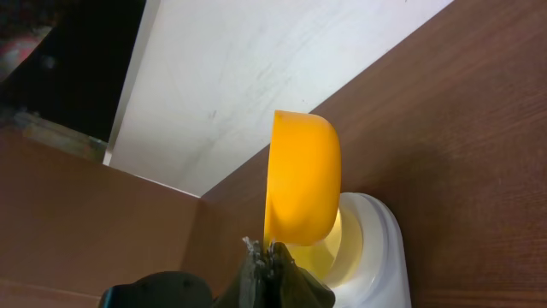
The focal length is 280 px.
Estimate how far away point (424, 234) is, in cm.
30.0
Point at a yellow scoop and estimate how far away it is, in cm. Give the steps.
Location: (304, 169)
Opposite edges: (267, 177), (340, 182)
Span in the image = sqrt((340 - 267)^2 + (182 - 177)^2) = 73 px
Actual span: about 2.9 cm
Distance = focal length * actual span / span in the image = 280 * 2.9 / 73 = 11.1 cm
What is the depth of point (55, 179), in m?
0.909
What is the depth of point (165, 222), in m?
1.026
